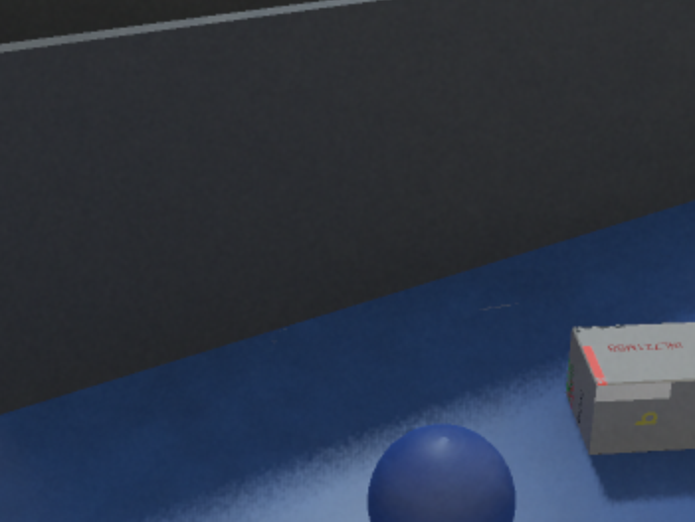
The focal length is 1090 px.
Please identify which of the point at 494,113 and the ball located at 442,501 is nearest the camera. Tell me briefly.
That's the ball located at 442,501.

Which has the larger distance to the camera, the point at 181,366 or the point at 468,515? Tell me briefly.
Probably the point at 181,366.

How far away does the point at 634,426 sit from the point where this was shot? Tell me briefly.
I'd say 48.2 cm.

What's the distance from my viewpoint to the point at 678,414? Tell me briefly.
Its depth is about 48.0 cm.

Give the 3D distance separating the ball located at 442,501 and the point at 468,515. Tell me briefly.
Looks like 1.1 cm.

how far away is the point at 660,384 from the camera in this shot
Tell me briefly.
It's roughly 47.1 cm from the lens.

What distance is the point at 525,76 from the camera at? Tell me briefly.
Looks like 59.4 cm.

